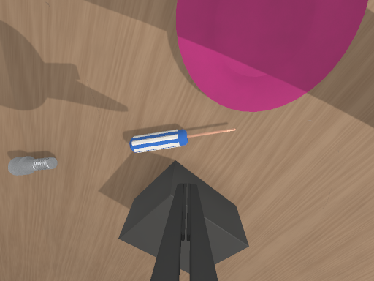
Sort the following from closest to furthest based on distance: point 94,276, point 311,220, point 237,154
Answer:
point 237,154
point 311,220
point 94,276

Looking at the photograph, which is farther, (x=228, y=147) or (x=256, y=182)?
(x=256, y=182)

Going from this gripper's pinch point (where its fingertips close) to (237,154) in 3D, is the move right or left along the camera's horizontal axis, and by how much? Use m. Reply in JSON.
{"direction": "right", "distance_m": 0.068}

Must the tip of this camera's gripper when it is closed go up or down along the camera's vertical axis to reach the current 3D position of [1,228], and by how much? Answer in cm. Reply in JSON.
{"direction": "down", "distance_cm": 13.1}

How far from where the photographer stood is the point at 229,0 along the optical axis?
14.0 centimetres

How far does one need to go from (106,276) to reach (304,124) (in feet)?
1.66

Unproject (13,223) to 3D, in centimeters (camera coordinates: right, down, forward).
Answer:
(-31.7, 15.1, 28.9)

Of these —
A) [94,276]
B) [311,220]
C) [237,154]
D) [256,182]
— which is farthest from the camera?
[94,276]

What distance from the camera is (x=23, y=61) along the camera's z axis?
0.17 m

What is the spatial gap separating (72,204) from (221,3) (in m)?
0.34

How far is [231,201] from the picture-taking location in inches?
10.06

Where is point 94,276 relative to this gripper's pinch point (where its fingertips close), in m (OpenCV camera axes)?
(-0.217, 0.284, 0.253)

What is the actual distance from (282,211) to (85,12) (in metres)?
0.37

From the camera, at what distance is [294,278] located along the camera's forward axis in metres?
0.36

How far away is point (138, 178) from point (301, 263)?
1.262 ft

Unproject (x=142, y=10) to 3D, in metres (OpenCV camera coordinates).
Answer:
(-0.041, -0.121, 0.147)

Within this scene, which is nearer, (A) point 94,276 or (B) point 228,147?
(B) point 228,147

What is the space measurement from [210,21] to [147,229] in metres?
0.23

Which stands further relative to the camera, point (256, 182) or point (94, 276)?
point (94, 276)

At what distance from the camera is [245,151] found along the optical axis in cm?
21.4

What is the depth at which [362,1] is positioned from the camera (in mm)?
131

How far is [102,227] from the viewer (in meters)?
0.29

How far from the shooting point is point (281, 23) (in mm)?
147

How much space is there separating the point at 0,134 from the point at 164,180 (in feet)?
0.74

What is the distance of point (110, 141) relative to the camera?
0.21m

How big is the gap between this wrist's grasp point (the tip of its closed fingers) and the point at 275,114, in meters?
0.14

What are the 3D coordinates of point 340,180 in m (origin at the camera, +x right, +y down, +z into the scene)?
(0.225, 0.059, 0.233)
